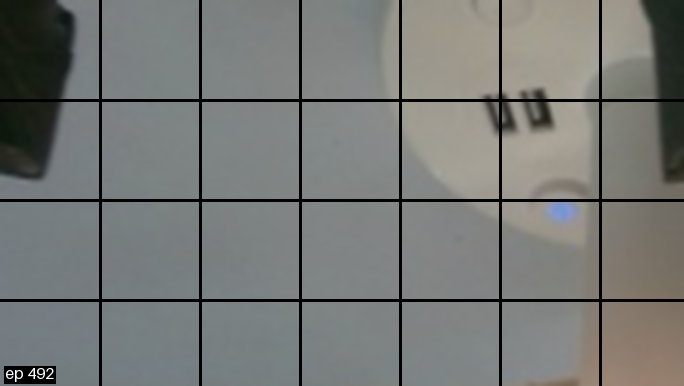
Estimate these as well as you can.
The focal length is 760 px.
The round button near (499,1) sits 14.9 centimetres from the camera.
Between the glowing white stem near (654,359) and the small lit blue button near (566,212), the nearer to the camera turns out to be the glowing white stem.
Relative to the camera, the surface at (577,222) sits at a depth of 19.1 centimetres.
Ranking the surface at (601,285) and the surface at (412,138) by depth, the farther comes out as the surface at (412,138).
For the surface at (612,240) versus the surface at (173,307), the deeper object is the surface at (173,307).
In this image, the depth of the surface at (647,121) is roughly 14.2 centimetres.
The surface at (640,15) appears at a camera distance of 14.2 centimetres.
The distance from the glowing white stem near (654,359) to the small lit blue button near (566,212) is 8.3 centimetres.
